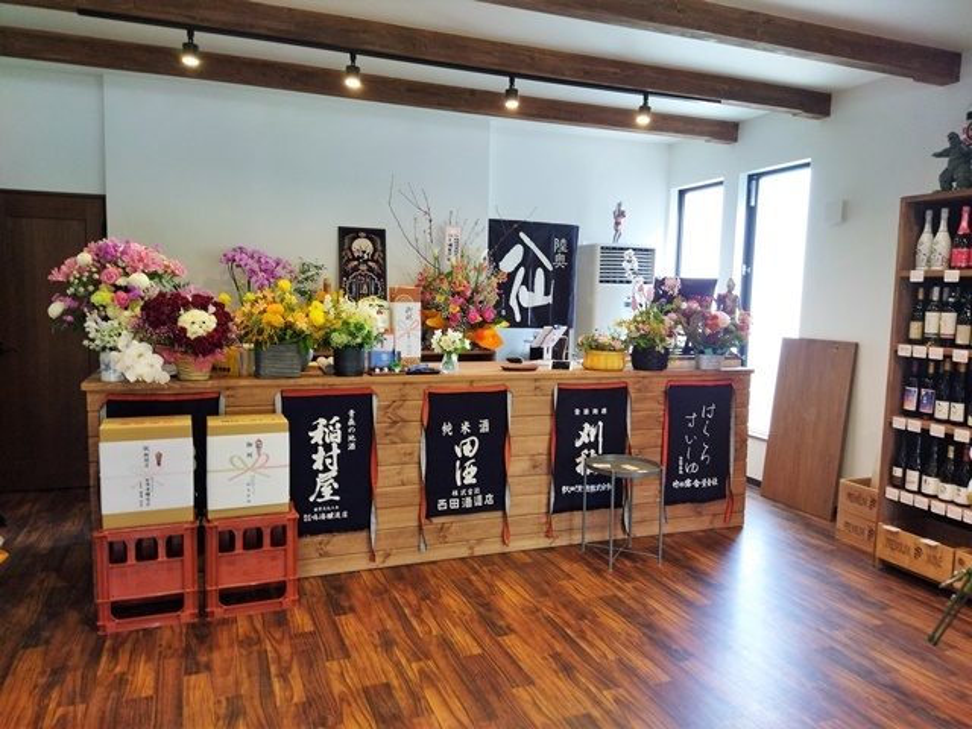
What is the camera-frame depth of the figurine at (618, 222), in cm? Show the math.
Edges: (619, 201), (619, 241)
True size across the view ~ 36.5 cm
Apparent size = 241 - 201 = 40 px
Focal length ~ 760 px
Depth = focal length * true size / apparent size = 760 * 36.5 / 40 = 693.5 cm
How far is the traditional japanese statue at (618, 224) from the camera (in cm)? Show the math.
Edges: (619, 201), (618, 242)
True size across the view ~ 36.6 cm
Apparent size = sqrt((619 - 618)**2 + (242 - 201)**2) = 41 px
Depth = focal length * true size / apparent size = 760 * 36.6 / 41 = 678.4 cm
